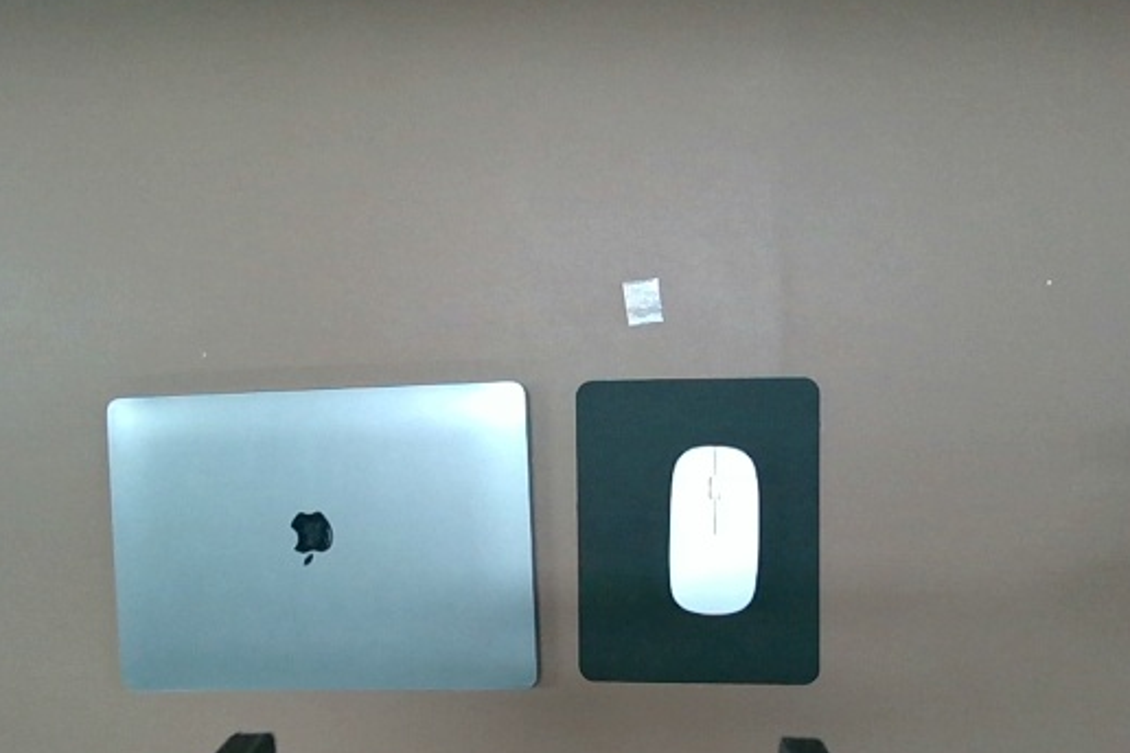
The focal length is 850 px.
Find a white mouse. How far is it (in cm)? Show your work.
Location: (715, 493)
Opposite edges: (713, 447), (713, 614)
Size in pixels = 614 - 447 = 167 px
True size ≈ 11.3 cm
Depth = focal length * true size / size in pixels = 850 * 11.3 / 167 = 57.5 cm
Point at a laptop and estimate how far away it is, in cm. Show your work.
Location: (316, 537)
Opposite edges: (114, 551), (530, 534)
Size in pixels = sqrt((530 - 114)^2 + (551 - 534)^2) = 416 px
True size ≈ 30.4 cm
Depth = focal length * true size / size in pixels = 850 * 30.4 / 416 = 62.1 cm
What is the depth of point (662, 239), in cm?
57.1
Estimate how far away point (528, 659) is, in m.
0.581
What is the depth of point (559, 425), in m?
0.583
